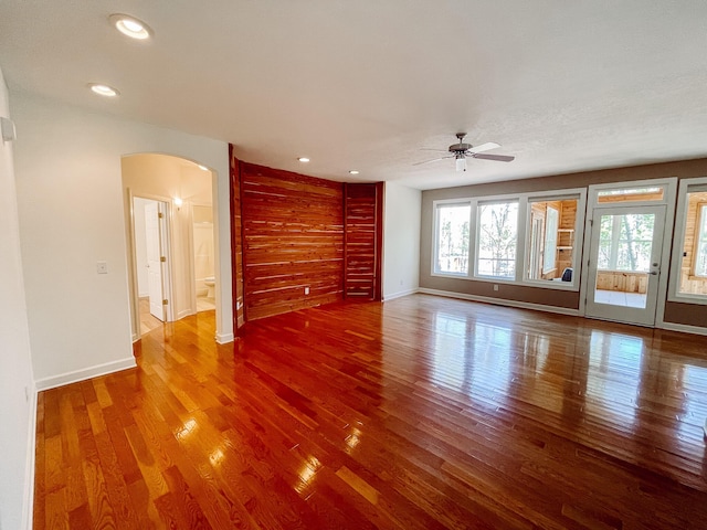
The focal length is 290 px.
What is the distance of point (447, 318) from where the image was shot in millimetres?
5051

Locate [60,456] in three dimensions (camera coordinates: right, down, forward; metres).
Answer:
(-1.85, 1.21, 1.84)

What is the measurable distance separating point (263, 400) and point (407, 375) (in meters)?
1.39

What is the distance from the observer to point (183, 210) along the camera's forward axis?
4777 mm

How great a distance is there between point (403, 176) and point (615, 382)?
430cm

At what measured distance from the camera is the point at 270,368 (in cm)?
310

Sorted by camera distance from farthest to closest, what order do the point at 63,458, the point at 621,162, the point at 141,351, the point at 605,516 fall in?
the point at 621,162 > the point at 141,351 > the point at 63,458 > the point at 605,516

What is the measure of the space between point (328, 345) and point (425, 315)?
2.21 m

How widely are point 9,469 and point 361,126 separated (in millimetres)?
3367

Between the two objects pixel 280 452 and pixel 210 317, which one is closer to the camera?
pixel 280 452

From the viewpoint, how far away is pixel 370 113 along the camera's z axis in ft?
8.98

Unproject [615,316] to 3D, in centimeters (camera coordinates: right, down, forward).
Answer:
(444, 87, 494)

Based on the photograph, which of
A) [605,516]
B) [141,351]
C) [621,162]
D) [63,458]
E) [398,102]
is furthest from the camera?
[621,162]

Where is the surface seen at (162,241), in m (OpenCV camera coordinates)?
(-2.97, -0.37, 4.55)

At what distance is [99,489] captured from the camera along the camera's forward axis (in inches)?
63.5

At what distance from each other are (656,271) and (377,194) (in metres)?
4.84

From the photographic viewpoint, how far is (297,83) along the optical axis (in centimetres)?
223

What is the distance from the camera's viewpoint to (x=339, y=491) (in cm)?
161

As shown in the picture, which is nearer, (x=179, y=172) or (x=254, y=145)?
(x=254, y=145)

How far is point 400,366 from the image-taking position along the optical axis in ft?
10.4

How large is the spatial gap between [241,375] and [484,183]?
593 cm

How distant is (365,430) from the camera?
2.12m
